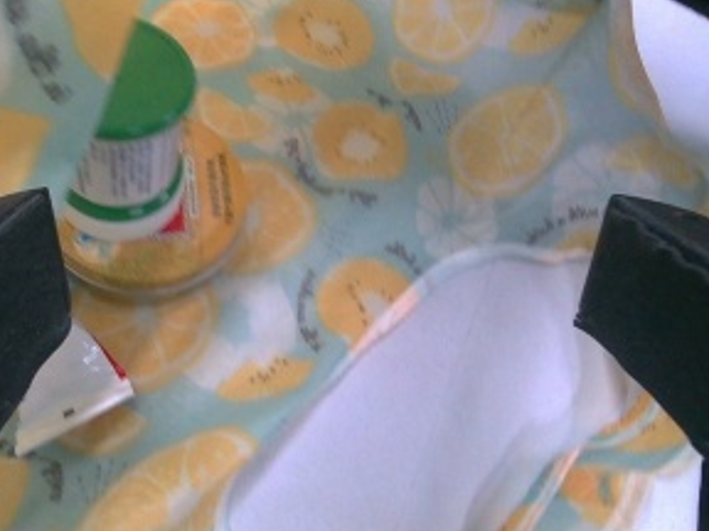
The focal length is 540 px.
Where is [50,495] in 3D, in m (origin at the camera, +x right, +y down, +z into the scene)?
(-0.088, 0.067, 0.144)

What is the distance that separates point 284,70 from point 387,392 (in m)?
0.151

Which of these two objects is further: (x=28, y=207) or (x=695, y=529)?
(x=695, y=529)

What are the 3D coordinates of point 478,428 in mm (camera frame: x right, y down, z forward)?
(46, 61, 207)

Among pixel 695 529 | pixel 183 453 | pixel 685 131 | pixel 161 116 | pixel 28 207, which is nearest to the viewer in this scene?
pixel 28 207

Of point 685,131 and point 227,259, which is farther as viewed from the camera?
point 685,131

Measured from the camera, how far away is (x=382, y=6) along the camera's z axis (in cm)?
26.9

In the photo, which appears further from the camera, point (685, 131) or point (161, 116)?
point (685, 131)

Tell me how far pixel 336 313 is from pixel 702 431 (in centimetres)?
13.4

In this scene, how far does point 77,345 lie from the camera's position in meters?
0.155

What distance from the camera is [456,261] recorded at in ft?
0.773

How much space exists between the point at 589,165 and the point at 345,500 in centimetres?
16.3

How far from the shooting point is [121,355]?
0.170 meters

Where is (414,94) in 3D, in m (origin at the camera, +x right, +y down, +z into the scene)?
(0.027, -0.080, 0.254)

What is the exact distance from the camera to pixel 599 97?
0.737ft

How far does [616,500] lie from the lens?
21.3cm

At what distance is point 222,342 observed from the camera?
0.593 feet

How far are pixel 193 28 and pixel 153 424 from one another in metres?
0.179

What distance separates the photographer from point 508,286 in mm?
240

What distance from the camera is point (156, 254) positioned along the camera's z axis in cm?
16.6

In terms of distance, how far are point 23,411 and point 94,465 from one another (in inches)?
1.04

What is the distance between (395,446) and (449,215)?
10.1 centimetres

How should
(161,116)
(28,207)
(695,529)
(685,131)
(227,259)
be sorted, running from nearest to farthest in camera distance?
1. (28,207)
2. (161,116)
3. (227,259)
4. (695,529)
5. (685,131)
